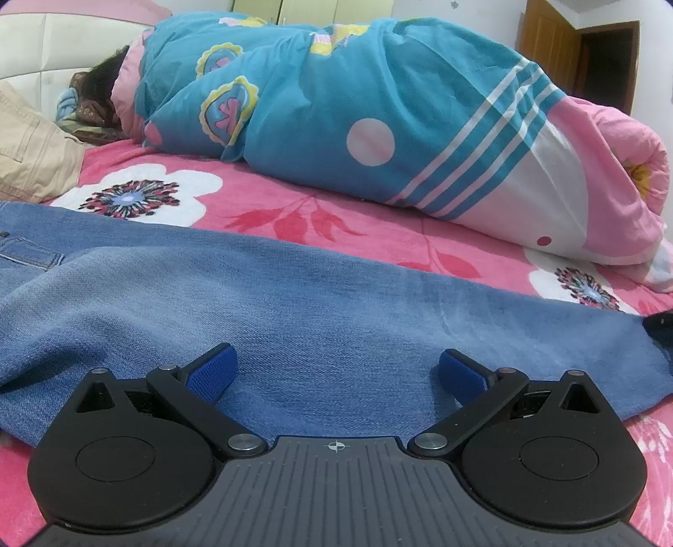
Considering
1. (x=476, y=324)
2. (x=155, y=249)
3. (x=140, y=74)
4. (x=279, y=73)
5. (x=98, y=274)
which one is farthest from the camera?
(x=140, y=74)

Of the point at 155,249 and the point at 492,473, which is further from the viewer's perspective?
the point at 155,249

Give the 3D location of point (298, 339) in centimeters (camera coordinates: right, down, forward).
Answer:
(-2.0, 3.1, 15.6)

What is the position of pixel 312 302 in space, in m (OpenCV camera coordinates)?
(-0.016, 0.015, 0.191)

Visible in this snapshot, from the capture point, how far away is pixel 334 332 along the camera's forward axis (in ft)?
0.55

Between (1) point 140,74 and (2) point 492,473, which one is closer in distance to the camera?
(2) point 492,473

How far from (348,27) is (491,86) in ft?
0.76

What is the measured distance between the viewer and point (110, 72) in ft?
1.73

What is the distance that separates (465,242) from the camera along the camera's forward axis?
36.5cm

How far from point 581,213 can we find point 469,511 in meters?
0.43

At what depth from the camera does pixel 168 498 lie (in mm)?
40

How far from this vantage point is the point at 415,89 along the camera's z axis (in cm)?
30.6

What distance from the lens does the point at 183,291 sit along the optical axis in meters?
0.17

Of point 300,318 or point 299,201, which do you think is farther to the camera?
point 299,201

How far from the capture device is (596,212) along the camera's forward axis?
31.4 centimetres

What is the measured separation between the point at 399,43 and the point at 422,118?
0.11 metres

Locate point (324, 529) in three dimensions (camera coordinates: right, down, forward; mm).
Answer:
(-2, 41, 40)

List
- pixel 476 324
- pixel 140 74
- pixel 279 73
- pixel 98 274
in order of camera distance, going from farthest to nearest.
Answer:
pixel 140 74 → pixel 279 73 → pixel 476 324 → pixel 98 274

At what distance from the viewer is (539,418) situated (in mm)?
63

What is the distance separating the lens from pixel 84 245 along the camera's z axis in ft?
0.58

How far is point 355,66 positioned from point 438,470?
403 mm

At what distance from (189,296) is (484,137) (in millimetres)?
328

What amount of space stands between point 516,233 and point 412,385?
0.31 m
